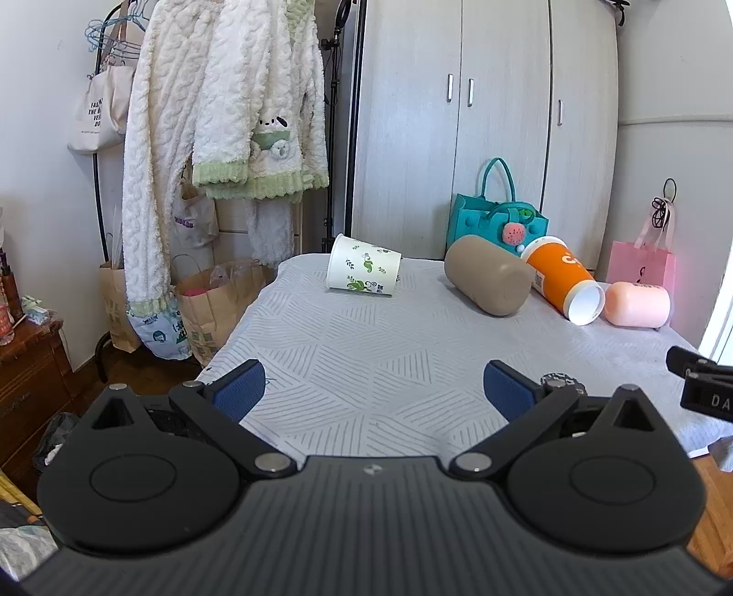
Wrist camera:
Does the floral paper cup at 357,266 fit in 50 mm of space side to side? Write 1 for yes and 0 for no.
0
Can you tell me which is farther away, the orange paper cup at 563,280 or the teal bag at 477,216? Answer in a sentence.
Checking the orange paper cup at 563,280 against the teal bag at 477,216, the farther from the camera turns out to be the teal bag.
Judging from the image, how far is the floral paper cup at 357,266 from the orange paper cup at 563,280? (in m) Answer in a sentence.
The vector from the floral paper cup at 357,266 to the orange paper cup at 563,280 has a length of 0.258 m.
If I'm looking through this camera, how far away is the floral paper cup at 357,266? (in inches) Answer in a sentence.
The z-distance from the camera to the floral paper cup at 357,266 is 15.2 in.
